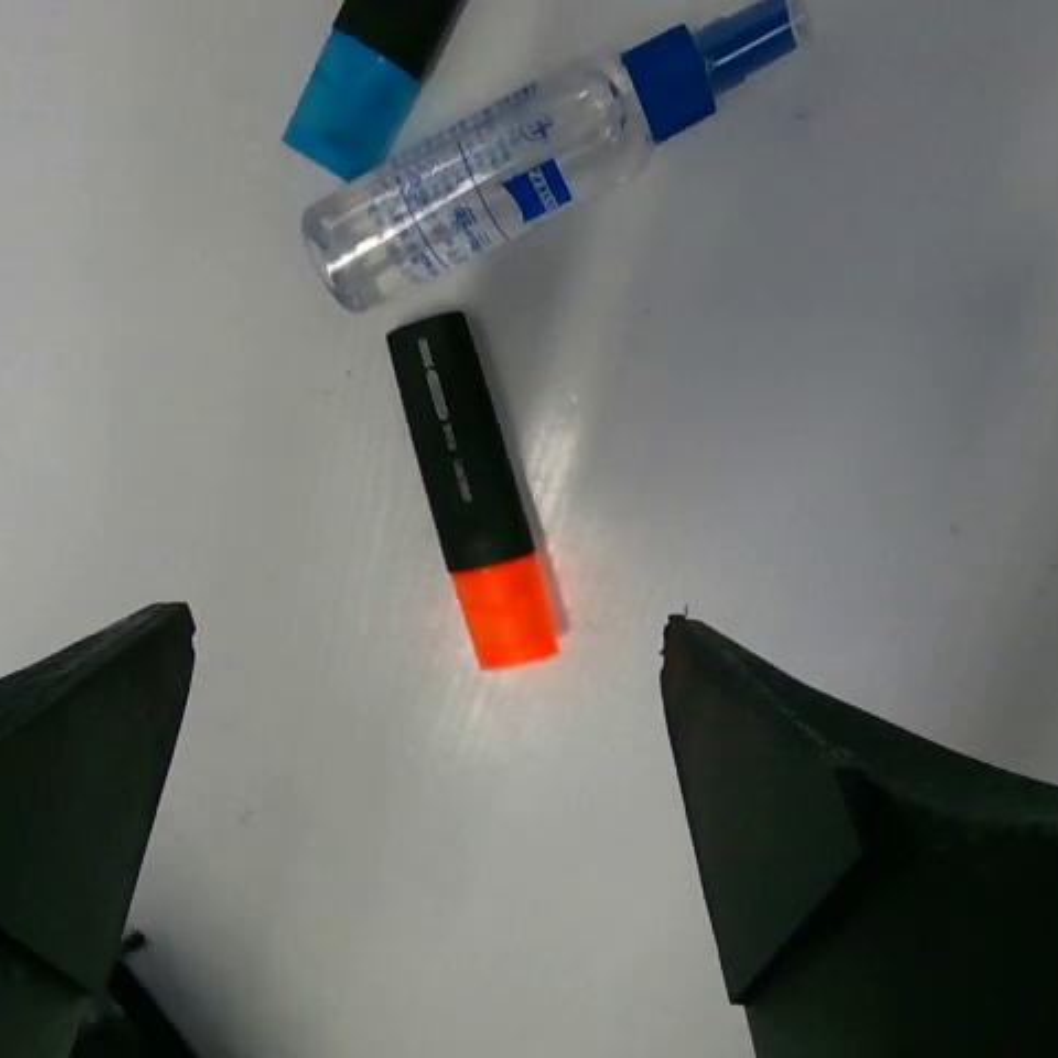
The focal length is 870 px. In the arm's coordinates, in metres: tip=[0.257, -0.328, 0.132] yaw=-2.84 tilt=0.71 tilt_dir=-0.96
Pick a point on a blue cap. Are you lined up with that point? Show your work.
Blue cap: pixel (355, 104)
Going straight down, the gripper lands at: (530, 518)
Gap right in the picture ≈ -0.047 m
Gap up in the picture ≈ 0.111 m
Picture right, in the arm's axes = (cos(yaw), sin(yaw)) = (cos(-2.84), sin(-2.84)) = (-0.955, -0.297)
Picture up, in the arm's axes = (-sin(yaw), cos(yaw)) = (0.297, -0.955)
Move = gap right × picture right + gap up × picture up = -0.047 × (-0.955, -0.297) + 0.111 × (0.297, -0.955) = (0.078, -0.092) m
Goal = tip + move = (0.257, -0.328) + (0.078, -0.092) = (0.335, -0.420) m
Distance to move = √(0.078² + (-0.092)²) = 0.121 m
Lined up (within 0.02 m)? 0.121 ≥ 0.02, so no
